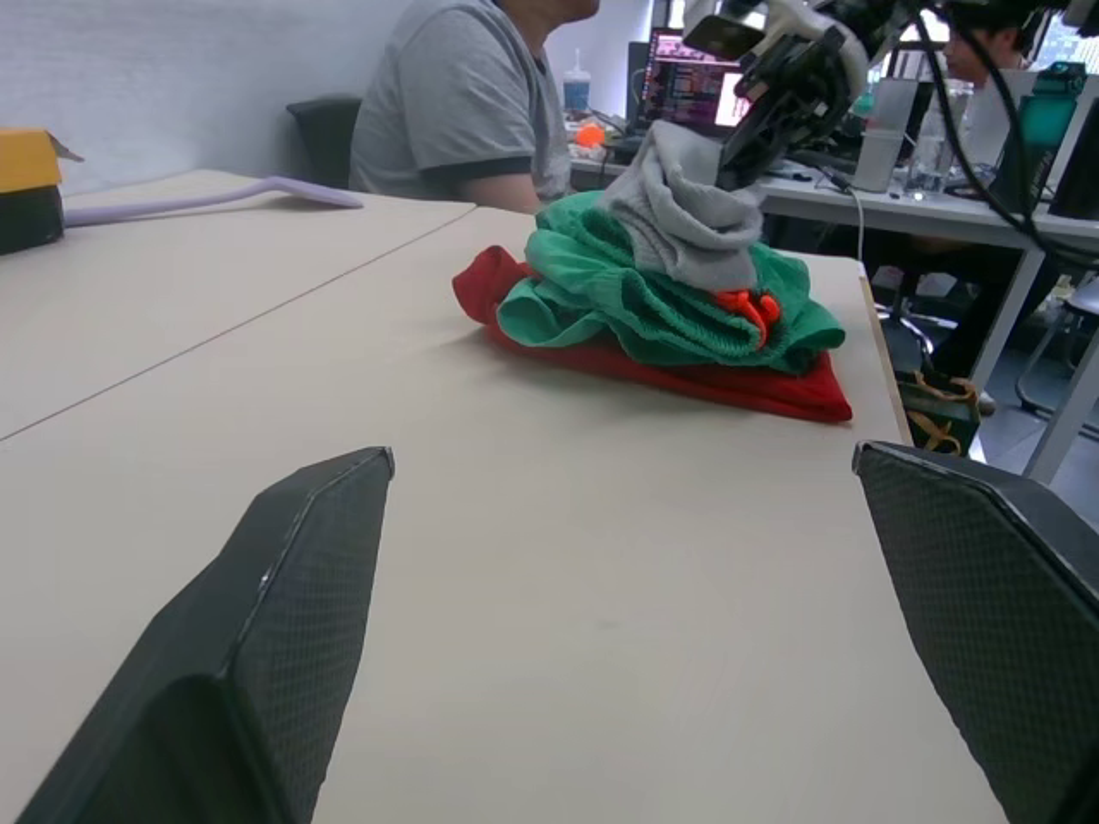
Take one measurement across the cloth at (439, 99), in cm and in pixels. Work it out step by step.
Actual size ≈ 31.3 cm
Edges: (365, 98), (559, 101)
Apparent size = √((559 − 365)² + (101 − 98)²) = 194 px
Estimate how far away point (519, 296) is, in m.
0.376
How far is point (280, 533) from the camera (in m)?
0.068
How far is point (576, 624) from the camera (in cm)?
21.6
